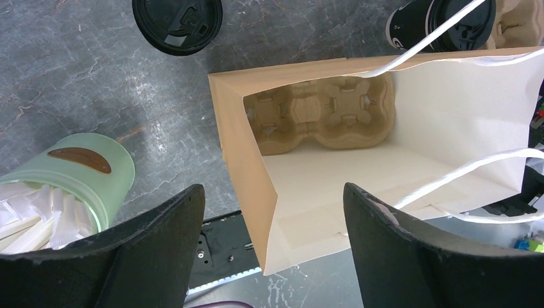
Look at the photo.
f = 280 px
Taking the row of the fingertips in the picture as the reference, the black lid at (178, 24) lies above it.
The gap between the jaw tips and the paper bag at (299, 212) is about 8.9 cm.
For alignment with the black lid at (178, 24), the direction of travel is left.
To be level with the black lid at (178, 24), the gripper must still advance 23.0 cm.
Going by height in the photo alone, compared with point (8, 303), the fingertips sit higher.
